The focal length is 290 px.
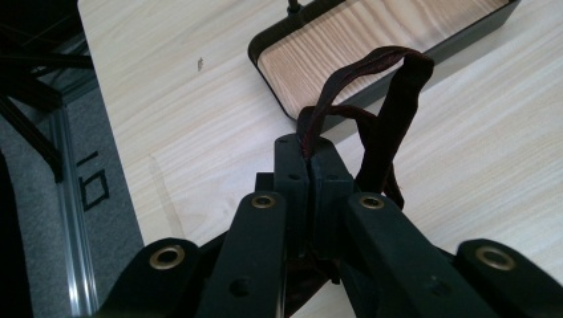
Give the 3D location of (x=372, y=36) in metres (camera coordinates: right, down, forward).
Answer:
(0.076, -0.103, 0.241)

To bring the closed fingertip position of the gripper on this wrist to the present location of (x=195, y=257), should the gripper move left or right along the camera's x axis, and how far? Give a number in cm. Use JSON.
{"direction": "left", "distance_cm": 2.8}

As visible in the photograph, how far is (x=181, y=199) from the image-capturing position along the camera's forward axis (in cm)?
24.7

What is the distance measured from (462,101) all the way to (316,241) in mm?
194

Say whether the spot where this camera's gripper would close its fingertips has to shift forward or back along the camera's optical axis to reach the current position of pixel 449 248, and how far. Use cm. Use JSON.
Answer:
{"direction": "forward", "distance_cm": 7.8}

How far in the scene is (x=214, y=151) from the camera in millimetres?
253

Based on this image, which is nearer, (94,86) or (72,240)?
(72,240)

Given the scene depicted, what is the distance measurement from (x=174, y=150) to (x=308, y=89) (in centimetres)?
13.3

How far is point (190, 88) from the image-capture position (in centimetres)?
28.3

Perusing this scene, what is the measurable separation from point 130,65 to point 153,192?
0.153 meters

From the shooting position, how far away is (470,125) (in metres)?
0.210

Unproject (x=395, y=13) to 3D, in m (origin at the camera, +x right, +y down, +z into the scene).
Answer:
(0.096, -0.123, 0.242)

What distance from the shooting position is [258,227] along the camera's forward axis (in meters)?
0.067

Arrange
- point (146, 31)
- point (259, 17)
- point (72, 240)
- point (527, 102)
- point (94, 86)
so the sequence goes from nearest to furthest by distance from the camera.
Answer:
point (527, 102) < point (259, 17) < point (146, 31) < point (72, 240) < point (94, 86)

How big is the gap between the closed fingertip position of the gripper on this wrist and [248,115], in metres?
0.155

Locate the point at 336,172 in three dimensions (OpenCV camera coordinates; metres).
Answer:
(0.017, 0.004, 0.088)

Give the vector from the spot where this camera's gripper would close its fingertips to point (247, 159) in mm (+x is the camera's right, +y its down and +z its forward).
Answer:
(-38, -2, 132)

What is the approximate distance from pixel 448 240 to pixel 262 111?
0.172m

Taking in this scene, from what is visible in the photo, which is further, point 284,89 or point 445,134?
point 284,89

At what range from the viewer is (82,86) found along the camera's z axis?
122.5 cm

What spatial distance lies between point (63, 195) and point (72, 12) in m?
0.788

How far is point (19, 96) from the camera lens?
3.628 ft

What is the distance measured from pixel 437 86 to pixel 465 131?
42 mm

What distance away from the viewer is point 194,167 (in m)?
0.253

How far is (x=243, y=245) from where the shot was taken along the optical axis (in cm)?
6.1

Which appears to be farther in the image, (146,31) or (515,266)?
(146,31)

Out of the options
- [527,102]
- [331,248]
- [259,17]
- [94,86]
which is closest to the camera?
[331,248]
